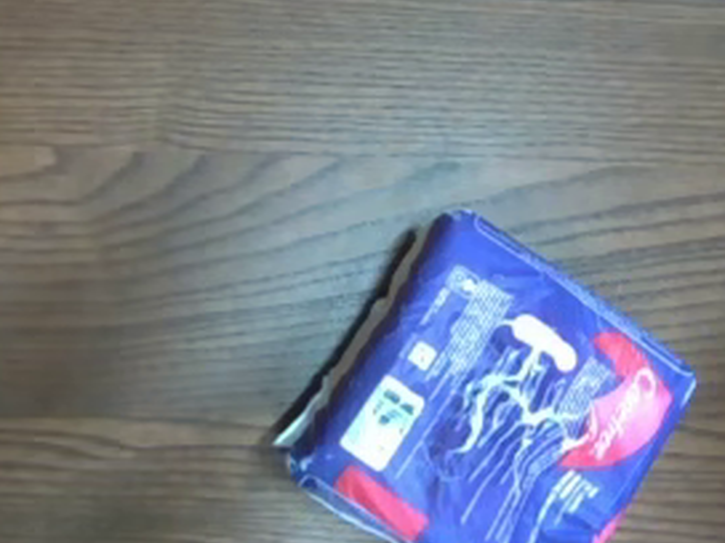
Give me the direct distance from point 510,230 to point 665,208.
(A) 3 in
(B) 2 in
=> (A)
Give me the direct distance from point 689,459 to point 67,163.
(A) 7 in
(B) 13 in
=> (B)
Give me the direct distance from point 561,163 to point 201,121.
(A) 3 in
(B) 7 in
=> (B)
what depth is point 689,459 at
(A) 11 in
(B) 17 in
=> (B)
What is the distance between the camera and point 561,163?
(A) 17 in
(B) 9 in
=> (A)
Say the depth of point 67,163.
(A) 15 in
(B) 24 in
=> (A)
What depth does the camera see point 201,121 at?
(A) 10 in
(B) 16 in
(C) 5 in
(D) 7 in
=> (B)
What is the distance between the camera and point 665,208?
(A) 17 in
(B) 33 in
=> (A)
